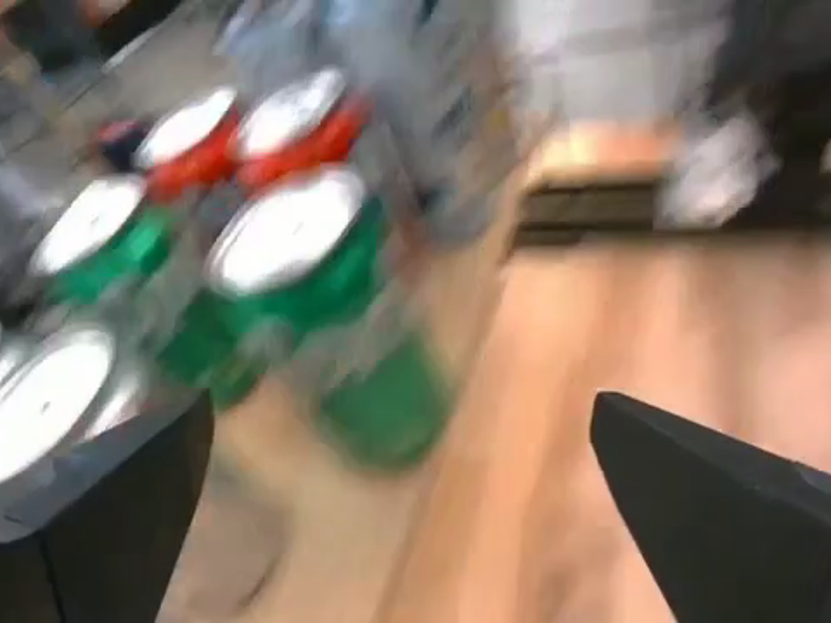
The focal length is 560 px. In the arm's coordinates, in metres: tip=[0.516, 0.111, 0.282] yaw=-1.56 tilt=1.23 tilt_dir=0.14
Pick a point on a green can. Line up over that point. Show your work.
Green can: pixel (115, 258)
Spot straight below the gripper: below the picture
Gap right in the picture ≈ -0.127 m
Gap up in the picture ≈ 0.132 m
Picture right, in the arm's axes = (cos(yaw), sin(yaw)) = (cos(-1.56), sin(-1.56)) = (0.011, -1.000)
Picture up, in the arm's axes = (-sin(yaw), cos(yaw)) = (1.000, 0.011)
Move = gap right · picture right + gap up · picture up = -0.127 · (0.011, -1.000) + 0.132 · (1.000, 0.011) = (0.131, 0.128) m
New position = tip + move = (0.516, 0.111) + (0.131, 0.128) = (0.647, 0.239) m
Distance to move = √(0.131² + 0.128²) = 0.183 m
Lined up before moving (within 0.02 m)? 0.183 ≥ 0.02, so no
